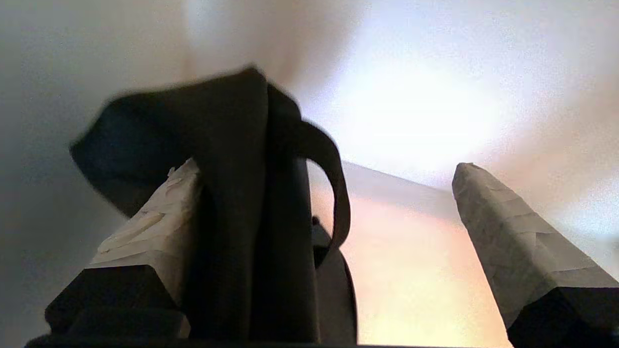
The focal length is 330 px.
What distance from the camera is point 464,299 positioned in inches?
16.07

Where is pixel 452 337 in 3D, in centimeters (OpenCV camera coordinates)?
(16.9, 19.3, 37.5)

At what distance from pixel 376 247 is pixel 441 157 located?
19.4cm

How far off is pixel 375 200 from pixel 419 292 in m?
0.134

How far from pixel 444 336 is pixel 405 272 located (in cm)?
8.3

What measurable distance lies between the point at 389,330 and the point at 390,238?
0.117 meters

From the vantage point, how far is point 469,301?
40.8 cm

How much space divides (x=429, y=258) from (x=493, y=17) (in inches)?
12.04

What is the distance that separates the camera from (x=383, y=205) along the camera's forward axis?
46.1 centimetres

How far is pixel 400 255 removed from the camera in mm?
421

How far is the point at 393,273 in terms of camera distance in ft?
1.318

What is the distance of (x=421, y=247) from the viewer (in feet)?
1.432

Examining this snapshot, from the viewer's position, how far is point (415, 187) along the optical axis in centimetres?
49.8

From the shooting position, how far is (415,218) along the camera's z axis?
1.510 feet

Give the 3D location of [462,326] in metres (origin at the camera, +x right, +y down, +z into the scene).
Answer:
(0.186, 0.186, 0.386)

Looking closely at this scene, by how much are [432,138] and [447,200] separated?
0.099 meters

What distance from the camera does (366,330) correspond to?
35.3 centimetres

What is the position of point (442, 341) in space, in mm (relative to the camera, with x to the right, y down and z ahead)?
(157, 197, 373)
